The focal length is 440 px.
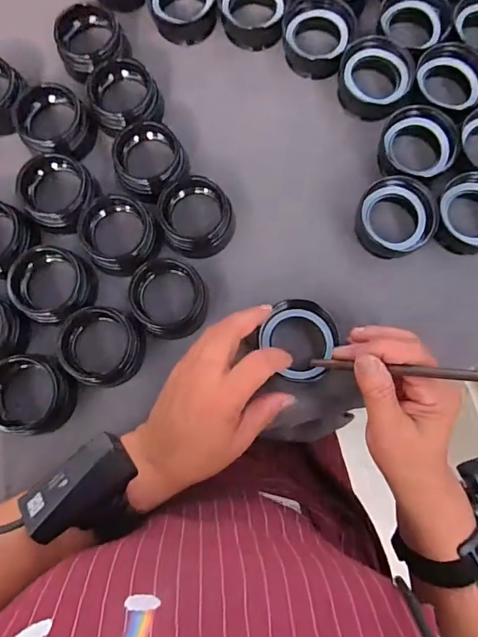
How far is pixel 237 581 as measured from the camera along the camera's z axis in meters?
0.24

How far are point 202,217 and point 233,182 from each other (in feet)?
0.16

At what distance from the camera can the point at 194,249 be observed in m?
0.41

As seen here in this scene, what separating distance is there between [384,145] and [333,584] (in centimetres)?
35.5

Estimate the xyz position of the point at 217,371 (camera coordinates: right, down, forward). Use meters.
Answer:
(-0.015, 0.038, 0.315)

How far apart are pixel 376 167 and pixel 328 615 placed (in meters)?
0.37

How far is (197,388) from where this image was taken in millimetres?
315

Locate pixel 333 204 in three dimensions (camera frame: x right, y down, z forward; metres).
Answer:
(0.092, -0.110, 0.423)

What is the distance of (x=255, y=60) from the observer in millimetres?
461

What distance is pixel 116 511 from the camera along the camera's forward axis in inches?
11.56

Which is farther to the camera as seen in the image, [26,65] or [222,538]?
[26,65]

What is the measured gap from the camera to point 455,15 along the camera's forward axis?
42.2cm

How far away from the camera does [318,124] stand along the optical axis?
441 millimetres

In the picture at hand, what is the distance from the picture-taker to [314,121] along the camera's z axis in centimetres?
44.3

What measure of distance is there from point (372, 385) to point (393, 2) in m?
0.37

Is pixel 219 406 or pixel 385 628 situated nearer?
pixel 385 628

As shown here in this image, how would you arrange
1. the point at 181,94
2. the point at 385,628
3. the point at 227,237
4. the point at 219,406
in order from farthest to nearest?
the point at 181,94
the point at 227,237
the point at 219,406
the point at 385,628

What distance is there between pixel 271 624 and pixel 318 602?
0.03m

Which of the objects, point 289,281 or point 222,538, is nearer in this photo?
point 222,538

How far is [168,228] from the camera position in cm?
39.5

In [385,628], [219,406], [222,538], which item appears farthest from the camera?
[219,406]

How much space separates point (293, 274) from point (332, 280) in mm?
37

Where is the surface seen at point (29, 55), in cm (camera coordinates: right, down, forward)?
(-20.6, -26.0, 44.9)
